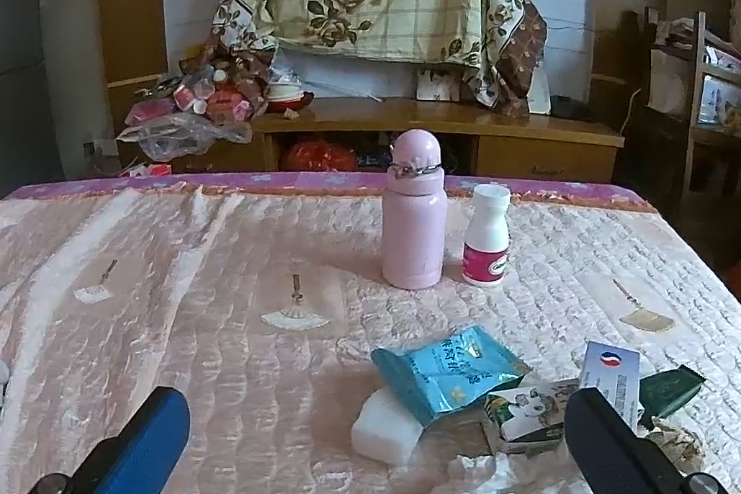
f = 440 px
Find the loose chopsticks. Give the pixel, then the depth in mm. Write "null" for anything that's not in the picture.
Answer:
null
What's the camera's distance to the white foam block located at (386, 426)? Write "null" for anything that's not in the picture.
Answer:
Its depth is about 282 mm.
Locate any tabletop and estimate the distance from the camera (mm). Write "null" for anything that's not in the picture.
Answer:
(231, 289), 478 mm
